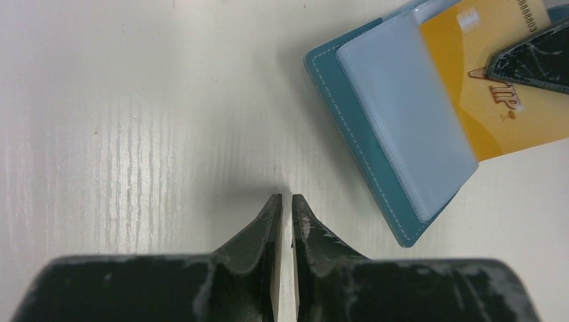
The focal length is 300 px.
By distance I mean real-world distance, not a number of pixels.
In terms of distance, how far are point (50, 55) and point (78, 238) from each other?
0.08m

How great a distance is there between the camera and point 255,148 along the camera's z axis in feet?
0.50

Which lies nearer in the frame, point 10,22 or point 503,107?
point 10,22

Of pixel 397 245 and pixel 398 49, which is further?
pixel 397 245

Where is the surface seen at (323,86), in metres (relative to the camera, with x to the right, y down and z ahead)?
(0.017, -0.033, 0.133)

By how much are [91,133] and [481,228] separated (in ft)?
0.75

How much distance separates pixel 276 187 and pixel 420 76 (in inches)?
3.72

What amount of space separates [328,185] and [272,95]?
5.7 cm

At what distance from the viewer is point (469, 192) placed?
0.609 feet

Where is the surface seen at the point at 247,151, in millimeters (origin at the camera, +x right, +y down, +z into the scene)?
(-18, -5, 152)

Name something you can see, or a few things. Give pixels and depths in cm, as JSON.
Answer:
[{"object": "card holder", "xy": [353, 135], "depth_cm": 13.7}]

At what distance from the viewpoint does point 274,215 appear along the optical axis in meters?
0.11

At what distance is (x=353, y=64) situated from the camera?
136mm

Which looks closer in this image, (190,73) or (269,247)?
(269,247)

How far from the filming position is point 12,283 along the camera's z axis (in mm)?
132

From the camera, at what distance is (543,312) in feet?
0.67

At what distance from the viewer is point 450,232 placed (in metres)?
0.18

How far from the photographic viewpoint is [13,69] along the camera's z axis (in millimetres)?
127
